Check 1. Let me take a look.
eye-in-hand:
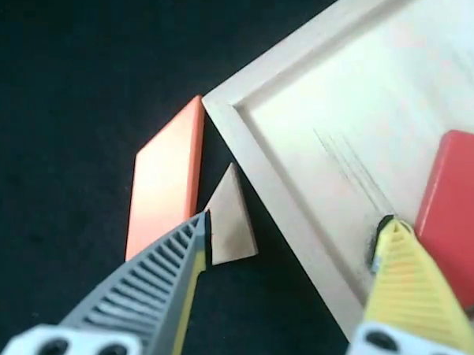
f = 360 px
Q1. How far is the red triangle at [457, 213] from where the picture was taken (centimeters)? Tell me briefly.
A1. It's 11.2 cm away.

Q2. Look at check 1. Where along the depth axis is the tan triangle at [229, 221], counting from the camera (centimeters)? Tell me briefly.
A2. Looks like 13.0 cm.

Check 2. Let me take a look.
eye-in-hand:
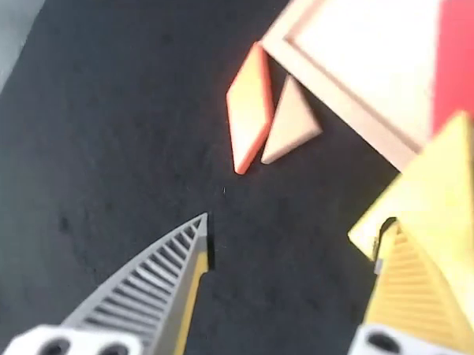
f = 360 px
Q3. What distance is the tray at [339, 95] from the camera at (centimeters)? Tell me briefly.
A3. I'd say 17.6 cm.

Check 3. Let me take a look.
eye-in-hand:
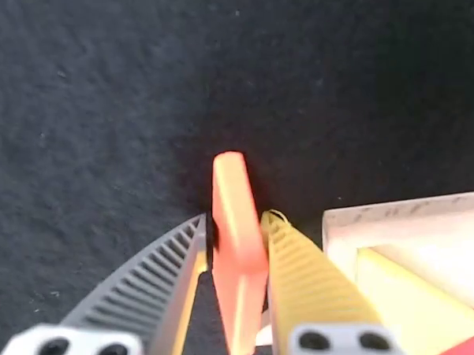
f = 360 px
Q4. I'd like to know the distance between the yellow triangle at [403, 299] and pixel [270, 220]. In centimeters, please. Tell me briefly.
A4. About 5.6 cm apart.

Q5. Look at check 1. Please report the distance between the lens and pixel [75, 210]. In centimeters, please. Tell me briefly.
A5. Around 15.7 cm.

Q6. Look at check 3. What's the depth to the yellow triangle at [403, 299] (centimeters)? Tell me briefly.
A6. Around 12.6 cm.

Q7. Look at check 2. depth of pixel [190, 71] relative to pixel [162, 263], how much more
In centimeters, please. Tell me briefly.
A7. by 14.5 cm

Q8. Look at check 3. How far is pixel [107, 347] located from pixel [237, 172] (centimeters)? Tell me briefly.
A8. Just about 5.4 cm.

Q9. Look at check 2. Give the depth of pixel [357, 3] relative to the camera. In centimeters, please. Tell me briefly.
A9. Somewhere near 17.7 cm.

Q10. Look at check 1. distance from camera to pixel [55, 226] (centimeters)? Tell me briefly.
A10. I'd say 15.9 cm.

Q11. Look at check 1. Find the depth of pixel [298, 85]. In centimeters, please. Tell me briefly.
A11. I'd say 13.3 cm.

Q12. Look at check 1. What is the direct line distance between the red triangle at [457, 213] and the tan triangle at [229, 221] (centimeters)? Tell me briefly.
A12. ~7.3 cm

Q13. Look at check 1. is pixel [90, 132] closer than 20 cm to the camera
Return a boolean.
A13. True

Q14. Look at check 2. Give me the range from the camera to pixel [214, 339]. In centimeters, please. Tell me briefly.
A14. 22.2 cm.

